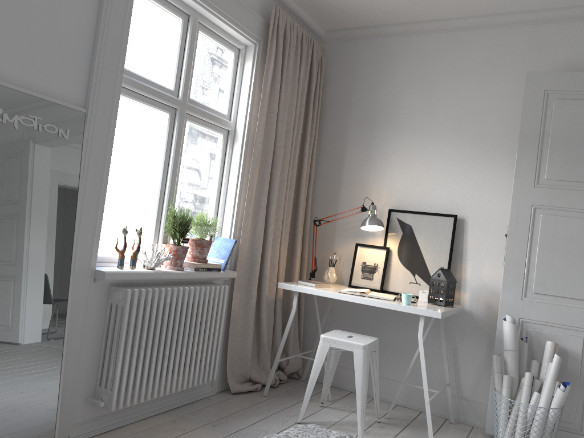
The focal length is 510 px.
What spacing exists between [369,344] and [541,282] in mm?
1164

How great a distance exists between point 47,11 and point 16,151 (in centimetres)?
61

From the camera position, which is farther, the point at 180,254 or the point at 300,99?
the point at 300,99

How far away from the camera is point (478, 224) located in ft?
11.4

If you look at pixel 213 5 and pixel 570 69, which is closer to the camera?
pixel 213 5

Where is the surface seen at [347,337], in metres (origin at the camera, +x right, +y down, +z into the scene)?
(0.34, 0.73, 3.08)

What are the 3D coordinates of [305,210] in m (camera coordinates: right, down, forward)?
(0.11, -0.06, 4.01)

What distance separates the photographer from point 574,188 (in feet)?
10.3

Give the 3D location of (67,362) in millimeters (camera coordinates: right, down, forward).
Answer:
(-1036, 669, 2329)

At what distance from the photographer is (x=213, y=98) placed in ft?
10.7

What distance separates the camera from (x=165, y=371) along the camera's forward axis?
9.02ft

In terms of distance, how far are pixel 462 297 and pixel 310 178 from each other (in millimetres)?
1442

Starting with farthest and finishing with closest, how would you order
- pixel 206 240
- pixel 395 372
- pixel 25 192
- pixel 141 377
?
pixel 395 372 > pixel 206 240 > pixel 141 377 > pixel 25 192

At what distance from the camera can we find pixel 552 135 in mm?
3191

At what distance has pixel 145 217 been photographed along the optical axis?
2.86m

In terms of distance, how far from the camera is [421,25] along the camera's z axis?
3.73m

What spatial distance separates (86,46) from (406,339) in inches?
109

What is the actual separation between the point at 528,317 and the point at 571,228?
61 cm

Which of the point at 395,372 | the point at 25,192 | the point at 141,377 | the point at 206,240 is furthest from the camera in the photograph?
the point at 395,372

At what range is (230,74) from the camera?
3.39 metres

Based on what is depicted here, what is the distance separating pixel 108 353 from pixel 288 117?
202 centimetres

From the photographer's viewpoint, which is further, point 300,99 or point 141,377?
point 300,99

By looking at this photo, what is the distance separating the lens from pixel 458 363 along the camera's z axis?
3.45 m
